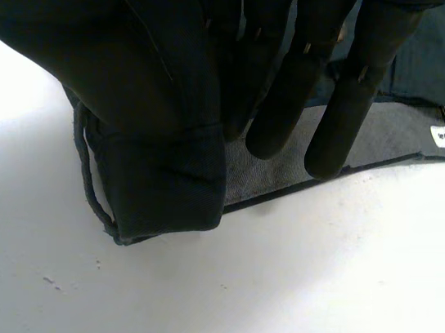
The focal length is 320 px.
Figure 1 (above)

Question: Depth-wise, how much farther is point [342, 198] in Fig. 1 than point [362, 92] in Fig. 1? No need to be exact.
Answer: 7 centimeters

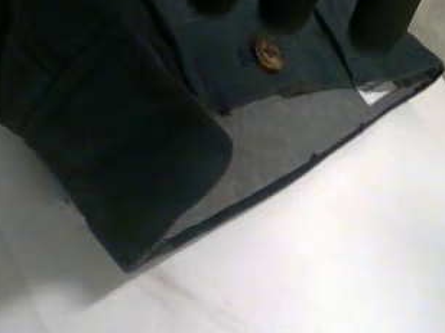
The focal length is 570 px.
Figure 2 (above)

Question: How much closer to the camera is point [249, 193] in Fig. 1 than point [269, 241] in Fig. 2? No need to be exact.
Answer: 7 centimeters

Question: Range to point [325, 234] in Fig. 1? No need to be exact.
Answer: 17 centimeters

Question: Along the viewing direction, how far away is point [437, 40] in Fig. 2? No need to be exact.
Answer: 61 centimeters

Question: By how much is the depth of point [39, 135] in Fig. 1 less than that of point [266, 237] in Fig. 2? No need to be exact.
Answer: 10 centimeters

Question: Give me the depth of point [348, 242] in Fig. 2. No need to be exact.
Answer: 27 centimeters

